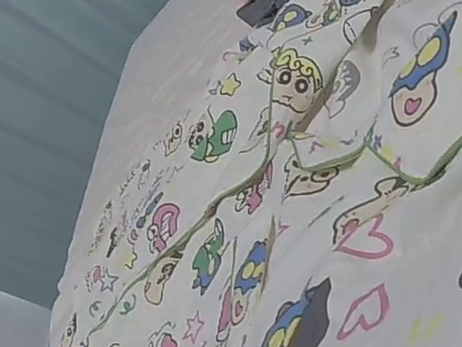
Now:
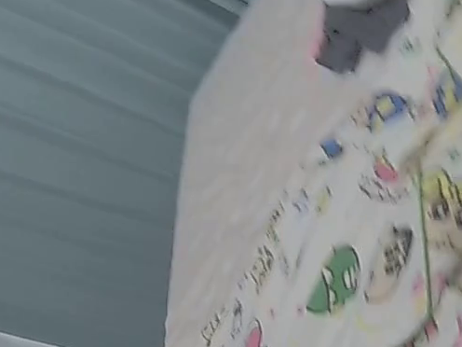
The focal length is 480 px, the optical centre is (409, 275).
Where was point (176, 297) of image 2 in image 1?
[82, 223]
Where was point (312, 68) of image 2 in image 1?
[235, 22]
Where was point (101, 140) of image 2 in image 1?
[39, 72]
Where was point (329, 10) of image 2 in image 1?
out of view
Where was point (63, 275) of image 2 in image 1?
out of view
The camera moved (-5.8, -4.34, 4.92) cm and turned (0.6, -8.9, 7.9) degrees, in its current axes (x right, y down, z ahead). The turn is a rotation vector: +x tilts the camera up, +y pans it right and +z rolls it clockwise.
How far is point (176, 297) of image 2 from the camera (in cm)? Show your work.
Same point in image 1: (82, 223)
Lens distortion: too large to triangulate
Depth ≈ 70.0 cm
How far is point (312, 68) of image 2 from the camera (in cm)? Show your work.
Same point in image 1: (235, 22)
Lens distortion: too large to triangulate
Depth ≈ 53.9 cm
